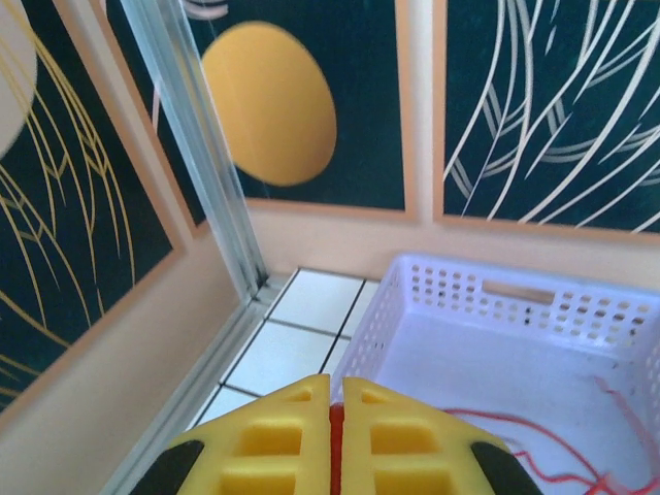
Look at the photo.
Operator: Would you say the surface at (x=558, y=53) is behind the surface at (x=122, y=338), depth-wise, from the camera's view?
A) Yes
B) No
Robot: B)
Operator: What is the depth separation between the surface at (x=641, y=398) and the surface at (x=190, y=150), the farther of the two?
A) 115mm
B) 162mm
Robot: A)
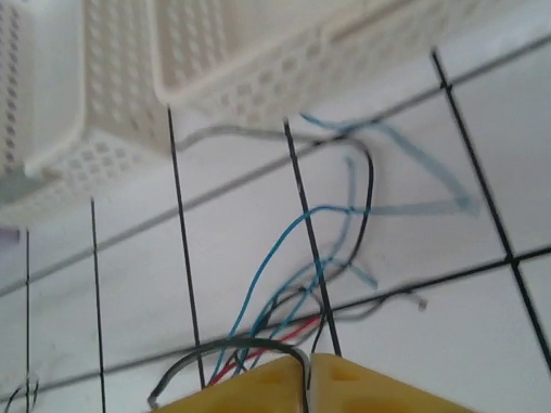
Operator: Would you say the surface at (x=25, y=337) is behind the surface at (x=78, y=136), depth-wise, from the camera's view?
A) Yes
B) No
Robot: A)
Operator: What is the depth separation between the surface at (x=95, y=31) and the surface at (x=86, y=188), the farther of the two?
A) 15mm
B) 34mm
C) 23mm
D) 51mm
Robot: D)
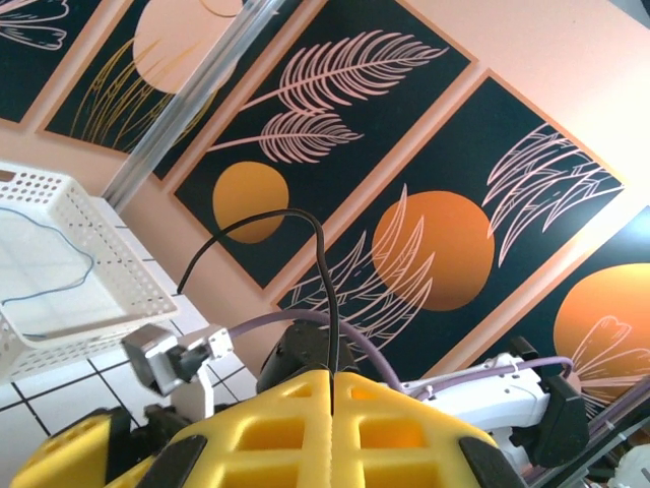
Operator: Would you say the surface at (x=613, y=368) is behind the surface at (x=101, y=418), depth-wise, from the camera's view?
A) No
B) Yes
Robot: B)
